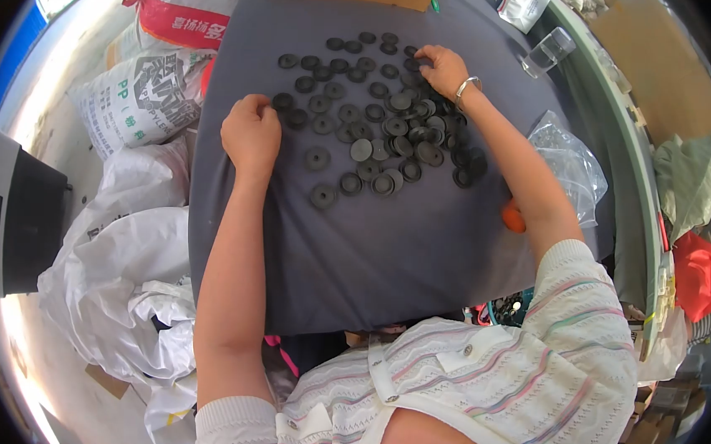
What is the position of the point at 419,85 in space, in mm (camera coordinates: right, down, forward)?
(113, -241, 396)

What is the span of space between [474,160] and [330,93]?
0.844ft

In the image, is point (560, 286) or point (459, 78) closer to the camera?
point (560, 286)

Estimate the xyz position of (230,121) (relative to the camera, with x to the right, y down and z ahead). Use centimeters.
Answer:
(-15.4, -12.4, 27.2)

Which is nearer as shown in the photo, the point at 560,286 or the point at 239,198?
the point at 560,286

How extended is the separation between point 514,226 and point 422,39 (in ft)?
1.39

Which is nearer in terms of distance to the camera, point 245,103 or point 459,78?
point 245,103

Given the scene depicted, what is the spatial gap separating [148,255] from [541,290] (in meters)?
0.66

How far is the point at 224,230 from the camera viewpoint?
267 millimetres

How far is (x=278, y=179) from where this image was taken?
0.33 meters

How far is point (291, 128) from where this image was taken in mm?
348

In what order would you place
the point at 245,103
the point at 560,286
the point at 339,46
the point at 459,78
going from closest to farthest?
1. the point at 560,286
2. the point at 245,103
3. the point at 459,78
4. the point at 339,46

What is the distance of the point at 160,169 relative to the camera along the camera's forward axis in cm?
56.8

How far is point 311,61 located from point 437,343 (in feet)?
1.51

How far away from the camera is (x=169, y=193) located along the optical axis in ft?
1.88

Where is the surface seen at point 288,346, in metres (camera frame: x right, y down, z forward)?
(-0.107, 0.199, 0.367)

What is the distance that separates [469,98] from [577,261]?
0.26 meters

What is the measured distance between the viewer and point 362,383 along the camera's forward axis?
24.4 centimetres

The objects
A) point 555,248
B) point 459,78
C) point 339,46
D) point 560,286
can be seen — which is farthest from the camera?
point 339,46

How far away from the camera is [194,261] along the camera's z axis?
29.9 centimetres

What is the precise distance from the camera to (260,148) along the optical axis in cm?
27.9

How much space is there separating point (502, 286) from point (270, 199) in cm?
38.1

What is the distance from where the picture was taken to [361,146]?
346mm
